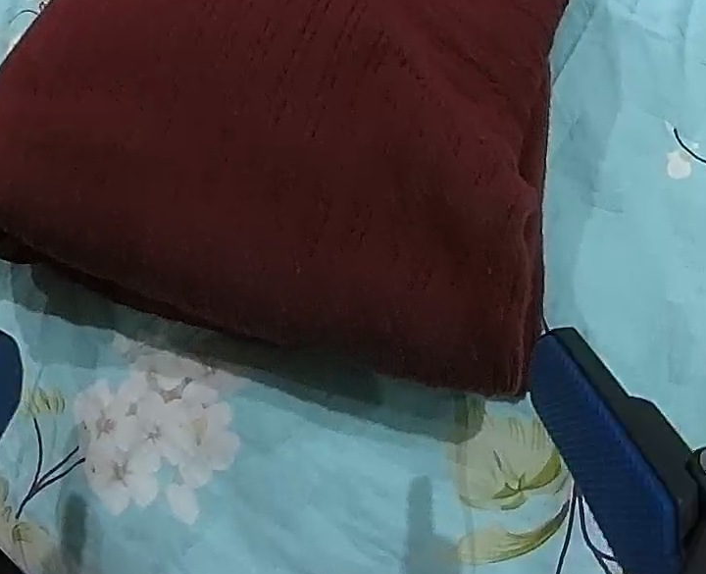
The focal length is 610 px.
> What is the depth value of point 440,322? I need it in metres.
0.169 m
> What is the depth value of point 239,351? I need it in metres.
0.215 m
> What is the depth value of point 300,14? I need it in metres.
0.194 m
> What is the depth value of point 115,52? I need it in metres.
0.195 m
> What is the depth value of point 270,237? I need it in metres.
0.179 m
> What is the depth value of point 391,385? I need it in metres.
0.202 m
